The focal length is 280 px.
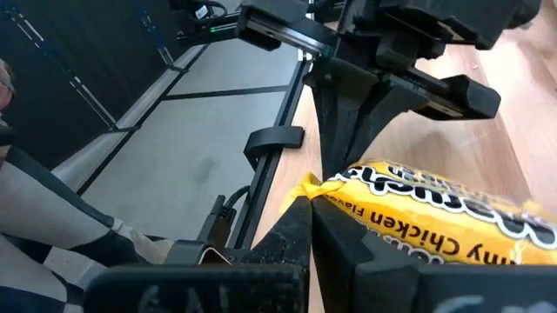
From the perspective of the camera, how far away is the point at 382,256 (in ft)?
0.200

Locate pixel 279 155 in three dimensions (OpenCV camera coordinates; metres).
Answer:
(0.000, -0.003, 0.273)

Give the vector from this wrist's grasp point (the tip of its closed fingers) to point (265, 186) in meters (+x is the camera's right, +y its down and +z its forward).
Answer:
(-0.024, 0.007, 0.143)

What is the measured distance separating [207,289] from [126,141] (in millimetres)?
2179

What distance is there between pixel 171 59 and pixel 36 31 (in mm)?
997

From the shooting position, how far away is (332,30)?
0.597 feet

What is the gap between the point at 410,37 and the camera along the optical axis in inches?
6.42

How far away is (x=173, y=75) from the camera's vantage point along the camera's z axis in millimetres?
2480

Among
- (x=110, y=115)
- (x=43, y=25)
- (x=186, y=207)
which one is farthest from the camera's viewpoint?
(x=110, y=115)

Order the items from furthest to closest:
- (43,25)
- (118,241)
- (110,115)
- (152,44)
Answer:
(152,44)
(110,115)
(43,25)
(118,241)

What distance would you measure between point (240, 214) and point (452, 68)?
0.260 metres

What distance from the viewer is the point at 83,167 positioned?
1.856m

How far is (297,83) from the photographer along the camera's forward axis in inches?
13.82

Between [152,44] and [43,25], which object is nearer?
[43,25]

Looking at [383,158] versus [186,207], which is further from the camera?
[186,207]

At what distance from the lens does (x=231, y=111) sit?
183.4 cm

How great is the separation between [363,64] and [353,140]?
48mm

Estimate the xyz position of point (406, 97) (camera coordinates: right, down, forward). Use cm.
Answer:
(7.9, -3.7, 17.4)

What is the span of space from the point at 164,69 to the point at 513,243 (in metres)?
2.809

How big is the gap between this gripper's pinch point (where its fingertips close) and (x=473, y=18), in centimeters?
11.3

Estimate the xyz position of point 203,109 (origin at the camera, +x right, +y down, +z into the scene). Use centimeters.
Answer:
(-52.8, -33.8, 194.6)

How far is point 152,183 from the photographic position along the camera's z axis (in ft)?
5.111

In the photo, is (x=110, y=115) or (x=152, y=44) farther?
(x=152, y=44)

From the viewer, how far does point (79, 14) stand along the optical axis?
6.337ft

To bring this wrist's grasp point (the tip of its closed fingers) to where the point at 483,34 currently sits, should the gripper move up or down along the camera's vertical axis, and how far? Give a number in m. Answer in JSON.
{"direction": "up", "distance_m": 0.076}

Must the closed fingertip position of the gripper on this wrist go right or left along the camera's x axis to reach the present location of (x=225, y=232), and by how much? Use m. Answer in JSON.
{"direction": "left", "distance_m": 0.049}

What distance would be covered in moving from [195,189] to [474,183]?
1372 millimetres
